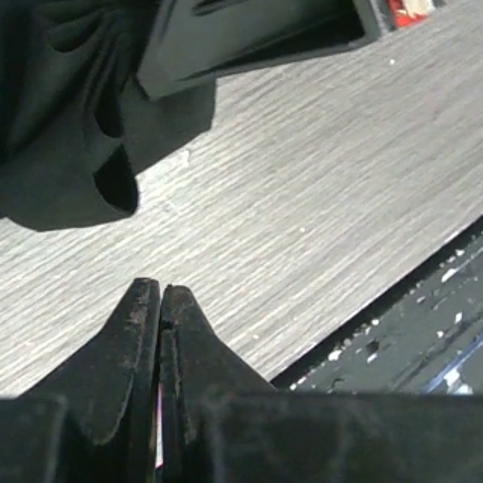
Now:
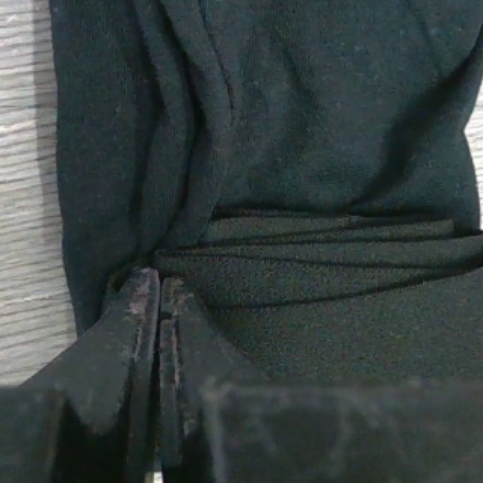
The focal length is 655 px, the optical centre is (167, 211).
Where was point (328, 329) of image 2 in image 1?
[80, 57]
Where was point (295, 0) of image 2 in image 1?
out of view
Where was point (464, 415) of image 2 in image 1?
on the gripper
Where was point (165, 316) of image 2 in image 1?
on the gripper
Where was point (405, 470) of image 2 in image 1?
on the gripper
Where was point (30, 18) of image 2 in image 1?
out of view
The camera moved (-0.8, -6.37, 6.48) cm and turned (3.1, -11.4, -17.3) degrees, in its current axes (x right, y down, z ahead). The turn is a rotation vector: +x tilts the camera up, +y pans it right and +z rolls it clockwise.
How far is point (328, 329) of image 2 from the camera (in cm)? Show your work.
Match in image 1: (80, 57)
Lens distortion: small
Without the rotation = (80, 57) rotated by (-3.1, 11.4, 17.3) degrees = (253, 94)
Parallax in y = 94 - 329 = -235 px
Pixels from centre = 94 - 211 = -117 px
Depth = (focal length * move down - pixels from centre * move ahead) / parallax = (655 * (-6.37) - (-117) * 6.48) / (-235) = (-4172.35 - (-758.16)) / (-235) = -3414.19 / (-235) = 14.5 cm
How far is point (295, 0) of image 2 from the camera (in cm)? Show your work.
Match in image 1: out of view, so can't triangulate
Depth by eye ≈ 13.6 cm
